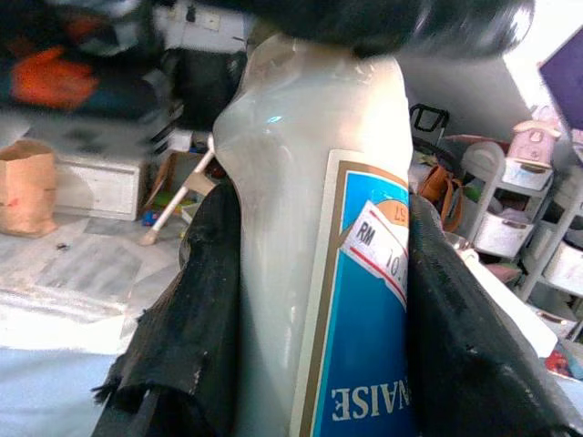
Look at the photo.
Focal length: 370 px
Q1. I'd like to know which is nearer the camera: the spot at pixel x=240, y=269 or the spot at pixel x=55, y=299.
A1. spot at pixel x=240, y=269

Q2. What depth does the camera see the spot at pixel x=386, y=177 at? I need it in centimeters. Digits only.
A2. 7.2

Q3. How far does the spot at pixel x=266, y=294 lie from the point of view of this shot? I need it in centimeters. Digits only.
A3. 6.6

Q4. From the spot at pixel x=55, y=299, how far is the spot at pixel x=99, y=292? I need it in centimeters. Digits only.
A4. 11.6

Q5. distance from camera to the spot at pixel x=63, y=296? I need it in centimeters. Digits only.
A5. 108.7

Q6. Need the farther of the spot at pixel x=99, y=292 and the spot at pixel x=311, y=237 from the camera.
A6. spot at pixel x=99, y=292

